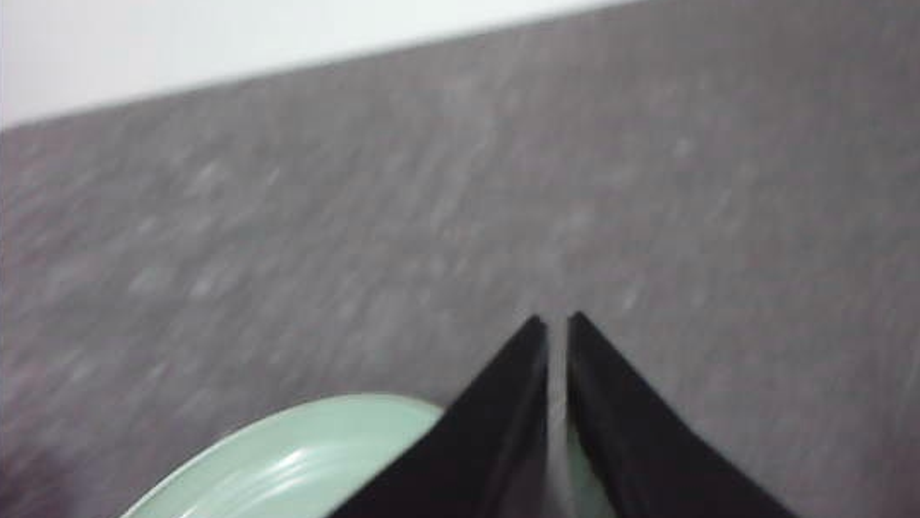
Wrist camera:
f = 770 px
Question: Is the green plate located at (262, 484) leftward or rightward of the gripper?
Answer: Left.

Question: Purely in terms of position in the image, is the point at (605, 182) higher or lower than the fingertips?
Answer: Higher.

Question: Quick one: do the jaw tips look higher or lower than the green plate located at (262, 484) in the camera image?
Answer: Higher.

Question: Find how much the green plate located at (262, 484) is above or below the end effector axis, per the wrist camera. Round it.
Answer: Down by 19 cm.

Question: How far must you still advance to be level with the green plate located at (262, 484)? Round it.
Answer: 16 cm.

